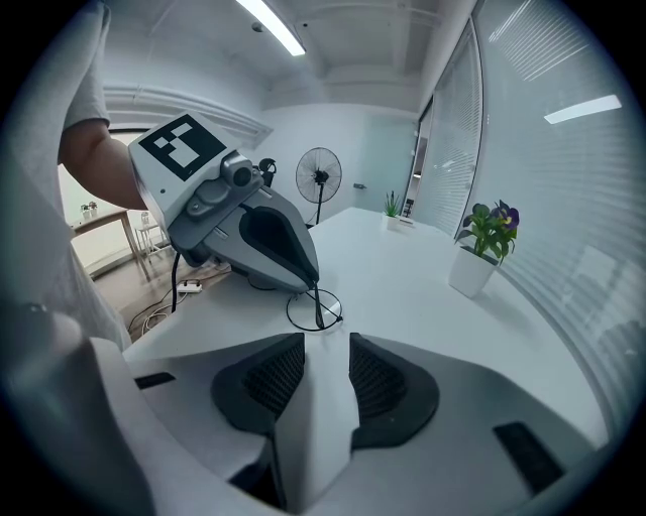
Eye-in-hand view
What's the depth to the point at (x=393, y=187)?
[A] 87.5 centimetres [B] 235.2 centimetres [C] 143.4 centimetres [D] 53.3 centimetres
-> B
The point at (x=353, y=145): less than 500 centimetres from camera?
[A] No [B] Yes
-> B
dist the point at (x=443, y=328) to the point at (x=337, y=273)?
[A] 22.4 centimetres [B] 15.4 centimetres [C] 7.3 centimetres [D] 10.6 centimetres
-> B
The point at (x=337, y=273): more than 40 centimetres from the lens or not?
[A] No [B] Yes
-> A
